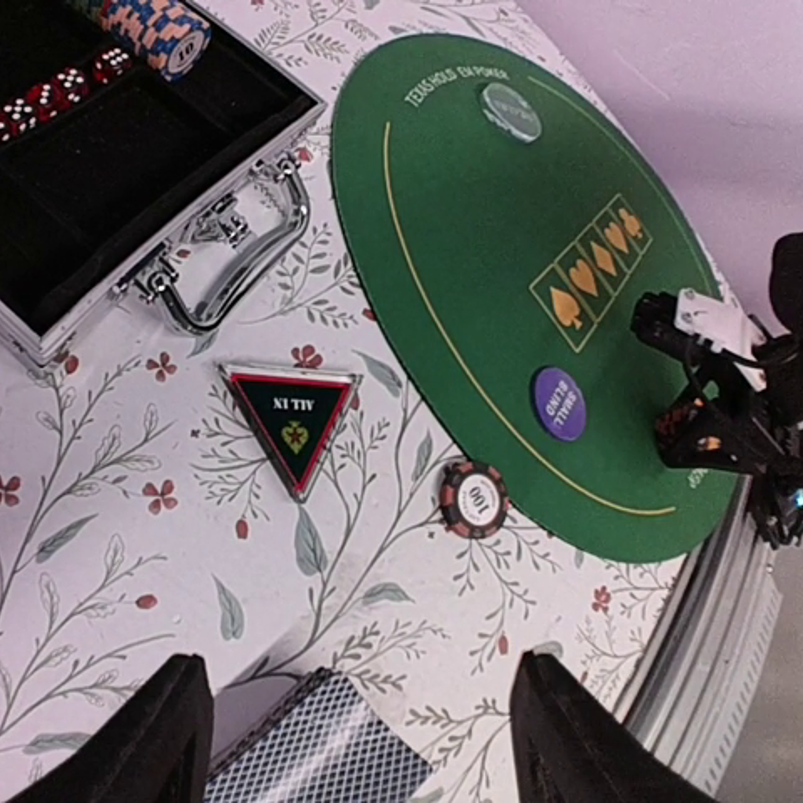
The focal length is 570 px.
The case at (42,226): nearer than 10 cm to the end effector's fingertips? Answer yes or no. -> no
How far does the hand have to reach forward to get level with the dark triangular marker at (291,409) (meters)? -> 0.159 m
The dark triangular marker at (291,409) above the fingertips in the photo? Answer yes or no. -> yes
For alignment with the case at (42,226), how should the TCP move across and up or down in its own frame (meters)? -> 0.134 m left; 0.061 m up
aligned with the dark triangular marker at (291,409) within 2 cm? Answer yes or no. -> no
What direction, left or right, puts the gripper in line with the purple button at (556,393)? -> right
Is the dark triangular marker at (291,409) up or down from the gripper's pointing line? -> down
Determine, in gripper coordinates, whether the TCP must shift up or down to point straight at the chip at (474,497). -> down
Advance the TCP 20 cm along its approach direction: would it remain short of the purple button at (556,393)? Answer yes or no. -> yes
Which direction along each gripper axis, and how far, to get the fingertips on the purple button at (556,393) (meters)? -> 0.119 m right; 0.058 m down; 0.243 m forward
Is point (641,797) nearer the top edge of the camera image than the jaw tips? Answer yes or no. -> no
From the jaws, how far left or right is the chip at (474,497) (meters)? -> 0.057 m right
